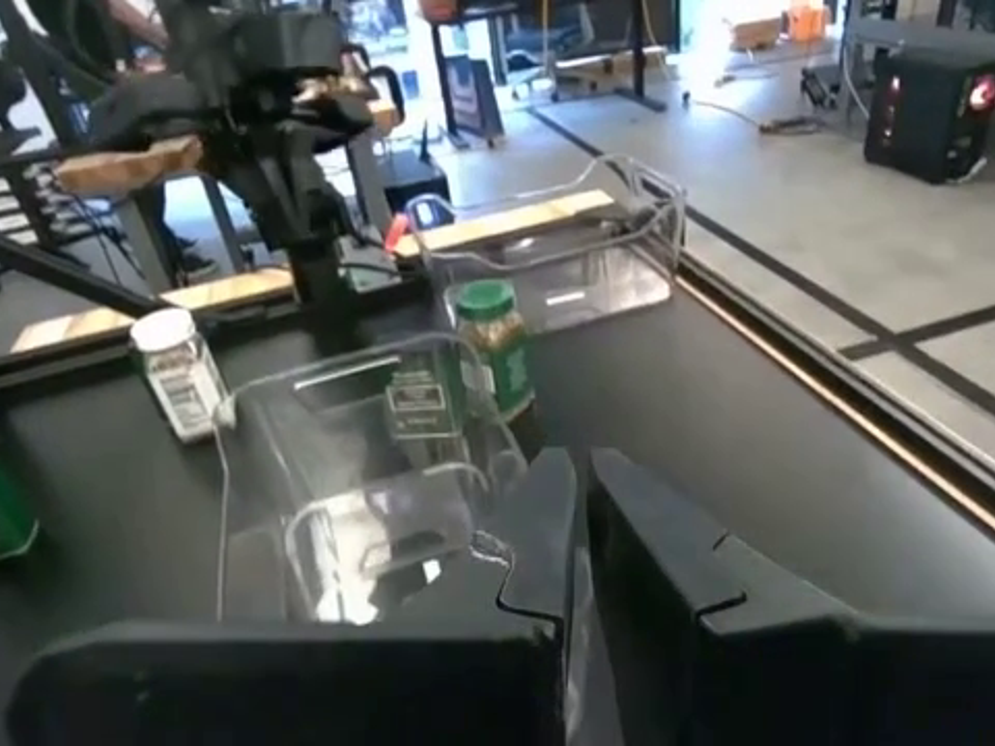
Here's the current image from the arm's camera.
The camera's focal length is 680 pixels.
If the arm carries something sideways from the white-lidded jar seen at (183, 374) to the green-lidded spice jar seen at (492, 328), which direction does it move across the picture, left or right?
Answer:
Right.
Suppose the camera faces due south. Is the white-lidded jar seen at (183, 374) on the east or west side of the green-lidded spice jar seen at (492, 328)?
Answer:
East.
